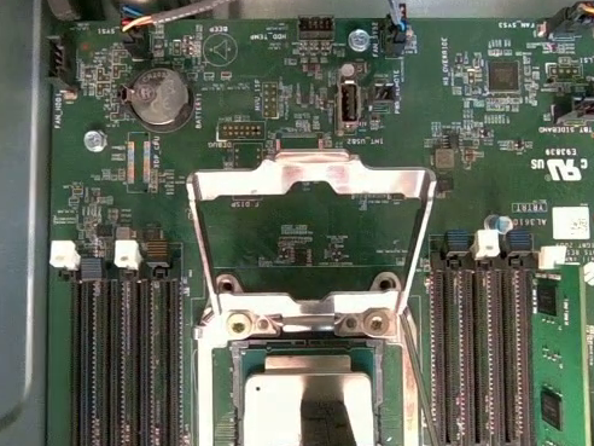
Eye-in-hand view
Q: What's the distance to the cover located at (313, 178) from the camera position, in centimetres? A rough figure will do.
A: Approximately 12 centimetres.
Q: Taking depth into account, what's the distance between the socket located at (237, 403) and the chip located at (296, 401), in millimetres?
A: Approximately 21 millimetres.
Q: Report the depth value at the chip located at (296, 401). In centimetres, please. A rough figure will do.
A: Approximately 16 centimetres.
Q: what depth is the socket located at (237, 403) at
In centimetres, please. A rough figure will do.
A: Approximately 16 centimetres.
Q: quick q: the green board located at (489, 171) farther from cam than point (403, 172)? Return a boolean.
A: True
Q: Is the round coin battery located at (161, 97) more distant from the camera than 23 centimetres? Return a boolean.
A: False
